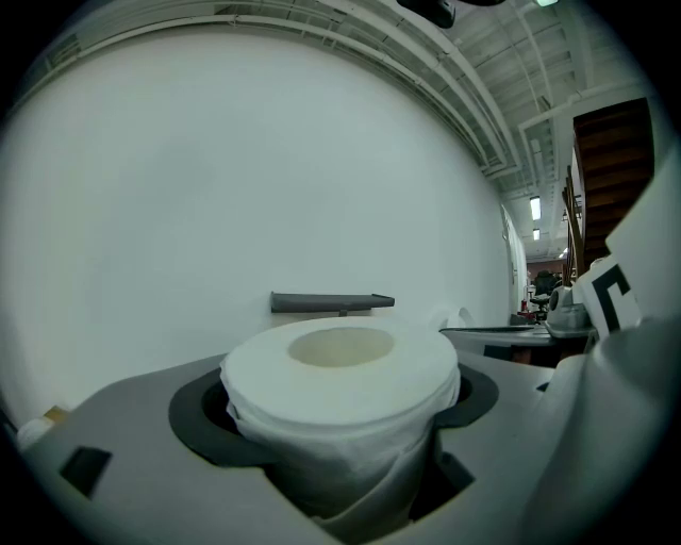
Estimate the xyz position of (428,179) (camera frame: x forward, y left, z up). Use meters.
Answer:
(0.722, -0.468, 0.490)

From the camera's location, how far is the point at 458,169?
99.6 centimetres

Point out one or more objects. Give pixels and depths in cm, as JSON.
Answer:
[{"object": "holder", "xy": [332, 303], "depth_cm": 31.1}]

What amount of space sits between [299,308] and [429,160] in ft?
3.47

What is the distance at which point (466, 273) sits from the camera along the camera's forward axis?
83.6 cm

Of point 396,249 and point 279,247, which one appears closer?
point 279,247

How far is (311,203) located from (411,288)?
17.83 inches

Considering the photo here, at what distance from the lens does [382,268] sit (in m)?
0.51

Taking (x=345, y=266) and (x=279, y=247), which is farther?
(x=345, y=266)

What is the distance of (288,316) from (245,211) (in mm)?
274

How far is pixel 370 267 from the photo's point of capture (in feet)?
1.61

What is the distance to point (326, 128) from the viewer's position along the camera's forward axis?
1.514 feet

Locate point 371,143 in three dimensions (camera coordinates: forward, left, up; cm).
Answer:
(55.3, -13.2, 53.0)

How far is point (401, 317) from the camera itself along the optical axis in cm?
53.7

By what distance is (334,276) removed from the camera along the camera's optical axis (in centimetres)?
43.2

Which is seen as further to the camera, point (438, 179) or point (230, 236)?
point (438, 179)

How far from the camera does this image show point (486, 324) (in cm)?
102.6

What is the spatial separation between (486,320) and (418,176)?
125.6cm
